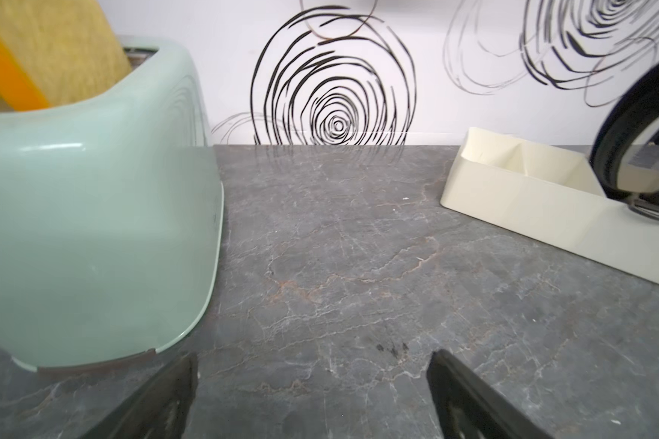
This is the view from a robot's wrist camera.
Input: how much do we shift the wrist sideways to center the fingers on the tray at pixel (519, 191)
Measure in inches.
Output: right 9.5 inches
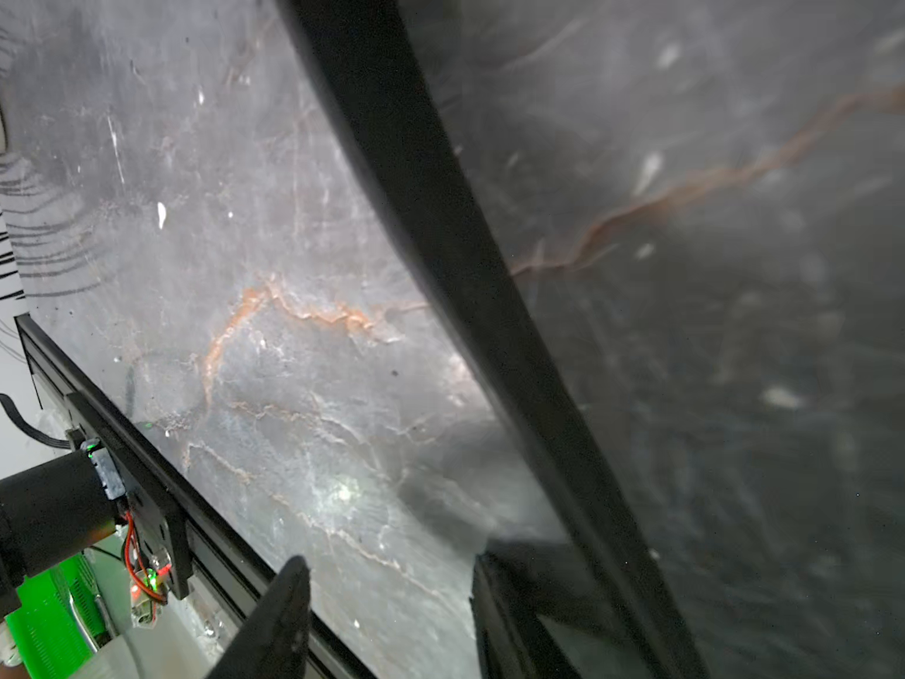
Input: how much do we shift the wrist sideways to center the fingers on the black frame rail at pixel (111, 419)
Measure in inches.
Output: left 7.3 inches
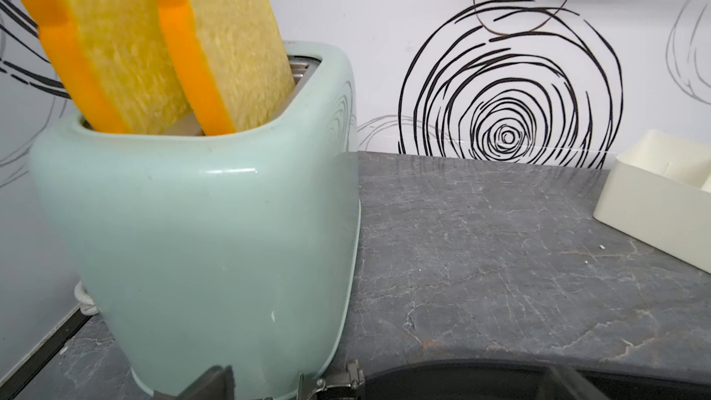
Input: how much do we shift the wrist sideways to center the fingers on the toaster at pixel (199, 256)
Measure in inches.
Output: left 3.2 inches
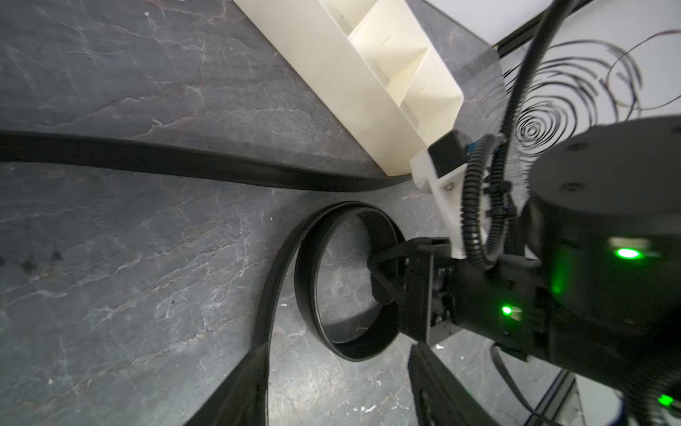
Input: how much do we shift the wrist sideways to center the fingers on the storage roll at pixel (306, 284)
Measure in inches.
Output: left 1.0 inches
